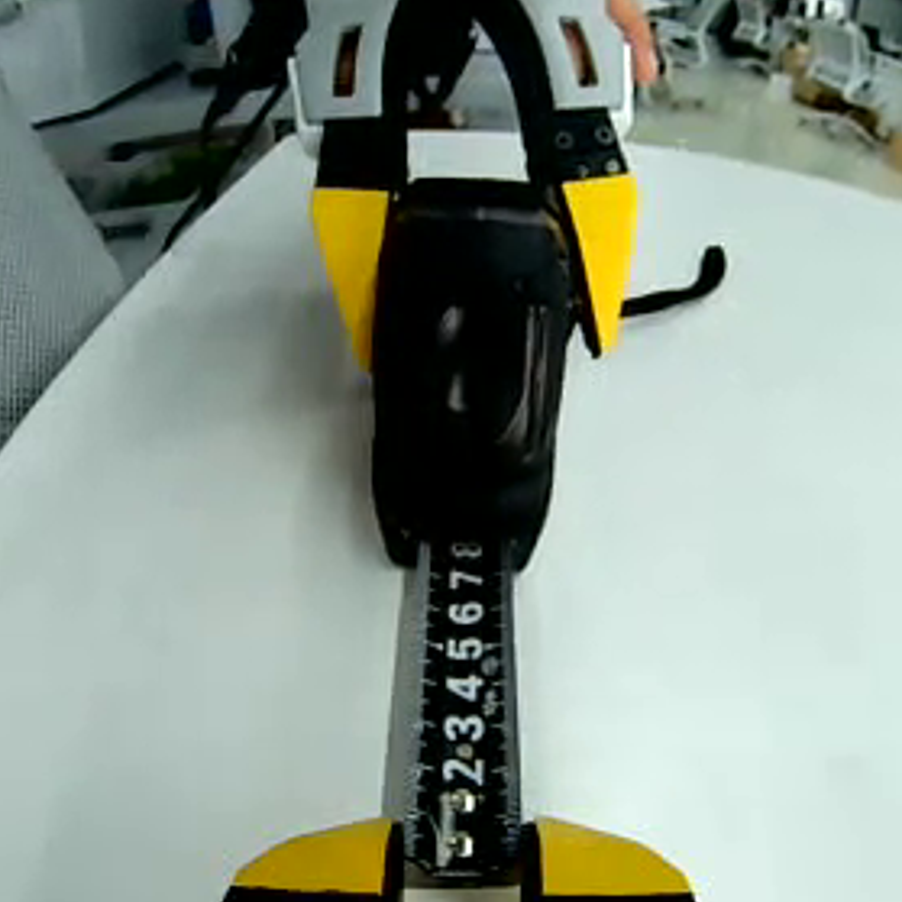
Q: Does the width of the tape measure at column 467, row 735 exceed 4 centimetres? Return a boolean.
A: False
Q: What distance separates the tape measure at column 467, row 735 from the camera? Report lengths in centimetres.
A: 13.3 centimetres
